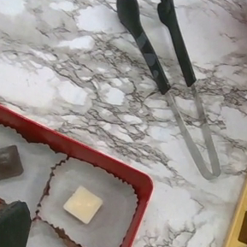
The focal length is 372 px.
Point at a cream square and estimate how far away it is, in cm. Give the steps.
Pixel: (83, 204)
Opposite edges: (71, 196), (95, 213)
Apparent span = √((95 - 71)² + (213 - 196)²) = 29 px
Physical span ≈ 2.7 cm
Distance = focal length · physical span / apparent span = 372 · 2.7 / 29 = 34.6 cm
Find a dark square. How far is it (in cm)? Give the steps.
Pixel: (3, 161)
Opposite edges: (0, 148), (9, 177)
Apparent span = √((9 - 0)² + (177 - 148)²) = 30 px
Physical span ≈ 2.7 cm
Distance = focal length · physical span / apparent span = 372 · 2.7 / 30 = 33.5 cm
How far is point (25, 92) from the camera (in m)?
0.375
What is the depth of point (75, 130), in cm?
38.2
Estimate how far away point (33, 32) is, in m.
0.398
